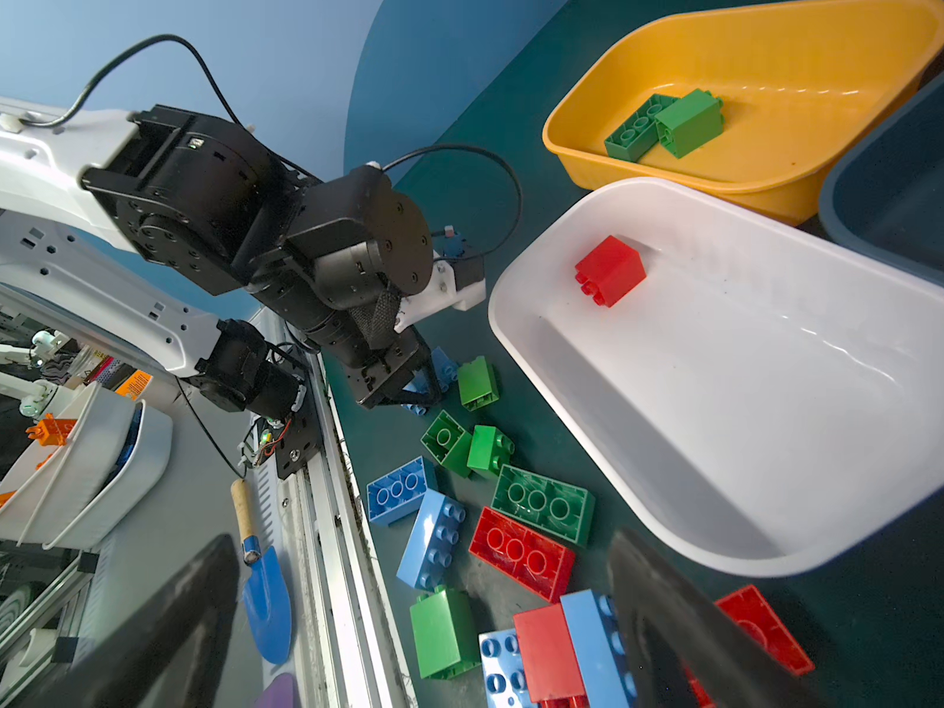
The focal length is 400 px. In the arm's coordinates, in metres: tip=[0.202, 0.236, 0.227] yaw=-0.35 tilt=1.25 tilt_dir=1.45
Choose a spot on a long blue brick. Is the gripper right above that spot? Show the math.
Long blue brick: pixel (425, 564)
Going straight down, the gripper lands at: (606, 626)
Error right in the image ≈ -0.117 m
Error up in the image ≈ 0.043 m
Image right, in the arm's axes = (cos(yaw), sin(yaw)) = (cos(-0.35), sin(-0.35)) = (0.939, -0.343)
Image up, in the arm's axes = (-sin(yaw), cos(yaw)) = (0.343, 0.939)
Move = error right * image right + error up * image up = -0.117 * (0.939, -0.343) + 0.043 * (0.343, 0.939) = (-0.095, 0.081) m
Target = tip + move = (0.202, 0.236) + (-0.095, 0.081) = (0.107, 0.317) m
Length of the move = sqrt((-0.095)^2 + 0.081^2) = 0.125 m
Lined up (within 0.02 m)? 0.125 >= 0.02, so no
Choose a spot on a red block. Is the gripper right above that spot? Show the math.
Red block: pixel (507, 544)
Going straight down, the gripper lands at: (606, 626)
Error right in the image ≈ -0.052 m
Error up in the image ≈ 0.047 m
Image right, in the arm's axes = (cos(yaw), sin(yaw)) = (cos(-0.35), sin(-0.35)) = (0.939, -0.343)
Image up, in the arm's axes = (-sin(yaw), cos(yaw)) = (0.343, 0.939)
Move = error right * image right + error up * image up = -0.052 * (0.939, -0.343) + 0.047 * (0.343, 0.939) = (-0.033, 0.062) m
Target = tip + move = (0.202, 0.236) + (-0.033, 0.062) = (0.169, 0.298) m
Length of the move = sqrt((-0.033)^2 + 0.062^2) = 0.070 m
Lined up (within 0.02 m)? 0.070 >= 0.02, so no
